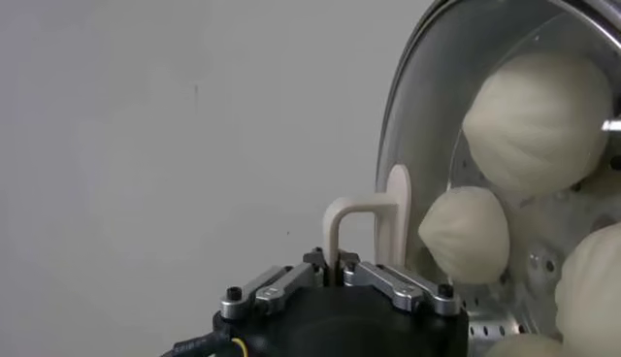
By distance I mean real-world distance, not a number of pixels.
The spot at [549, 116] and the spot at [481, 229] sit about 9.8 centimetres from each other.
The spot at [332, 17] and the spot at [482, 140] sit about 36.4 centimetres from each other.
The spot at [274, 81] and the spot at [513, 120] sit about 37.4 centimetres from each other.
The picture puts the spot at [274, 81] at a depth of 47.5 centimetres.
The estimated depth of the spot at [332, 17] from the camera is 46.1 centimetres.
